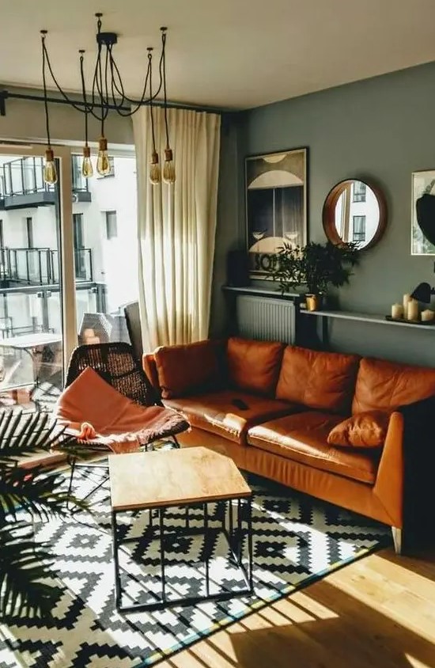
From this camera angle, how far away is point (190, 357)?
15.9 feet

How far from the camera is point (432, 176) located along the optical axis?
401 centimetres

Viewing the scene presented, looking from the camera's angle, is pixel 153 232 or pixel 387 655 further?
pixel 153 232

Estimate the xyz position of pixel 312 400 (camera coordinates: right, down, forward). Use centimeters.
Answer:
(63, 44, 439)

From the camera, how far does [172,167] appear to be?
3.13 metres

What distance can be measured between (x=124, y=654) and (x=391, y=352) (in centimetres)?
261

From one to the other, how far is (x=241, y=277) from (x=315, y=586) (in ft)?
9.36

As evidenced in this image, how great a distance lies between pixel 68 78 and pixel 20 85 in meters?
0.38

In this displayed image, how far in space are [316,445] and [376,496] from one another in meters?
0.45

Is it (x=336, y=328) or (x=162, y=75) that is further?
(x=336, y=328)

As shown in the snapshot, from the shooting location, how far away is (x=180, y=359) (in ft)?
15.7

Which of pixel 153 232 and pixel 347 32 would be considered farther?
pixel 153 232

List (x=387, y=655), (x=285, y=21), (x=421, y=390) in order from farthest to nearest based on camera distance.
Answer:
(x=421, y=390) → (x=285, y=21) → (x=387, y=655)

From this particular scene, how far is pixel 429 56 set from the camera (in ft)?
12.5

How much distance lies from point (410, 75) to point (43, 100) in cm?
235

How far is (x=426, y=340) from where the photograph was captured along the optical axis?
4156 millimetres

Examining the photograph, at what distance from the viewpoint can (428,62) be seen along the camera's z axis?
3.94 meters

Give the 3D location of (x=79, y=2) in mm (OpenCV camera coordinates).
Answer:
(-579, -1388, 2785)

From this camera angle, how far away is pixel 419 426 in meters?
3.30

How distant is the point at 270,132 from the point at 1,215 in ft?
6.89

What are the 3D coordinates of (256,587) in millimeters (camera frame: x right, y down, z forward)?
(180, 1168, 3061)

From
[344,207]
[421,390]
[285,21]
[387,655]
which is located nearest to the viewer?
[387,655]

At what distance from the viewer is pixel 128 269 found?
525cm
